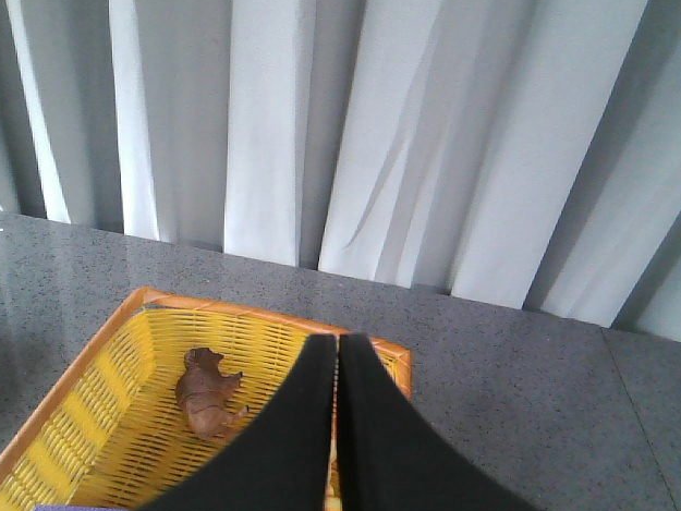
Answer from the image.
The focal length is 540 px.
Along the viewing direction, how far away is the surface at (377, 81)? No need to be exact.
Roughly 557 millimetres
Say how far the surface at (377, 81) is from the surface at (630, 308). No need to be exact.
Roughly 476 millimetres
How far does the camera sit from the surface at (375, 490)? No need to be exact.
Roughly 61 millimetres
